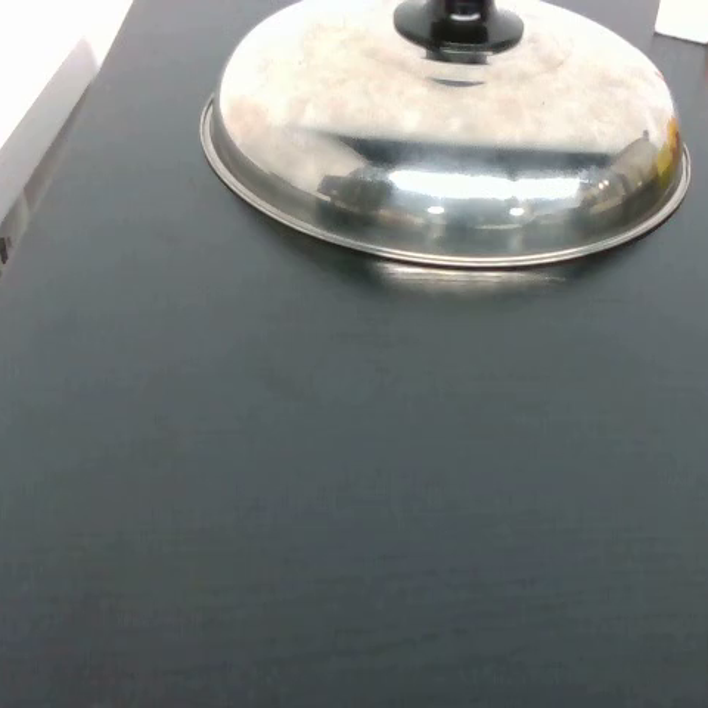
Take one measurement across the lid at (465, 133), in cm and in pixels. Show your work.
Physical size ≈ 20.5 cm
Opposite edges: (202, 133), (677, 133)
Size in the image = 677 - 202 = 475 px
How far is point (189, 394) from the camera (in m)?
0.260
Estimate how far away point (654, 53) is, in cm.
50.4
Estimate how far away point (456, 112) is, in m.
0.343
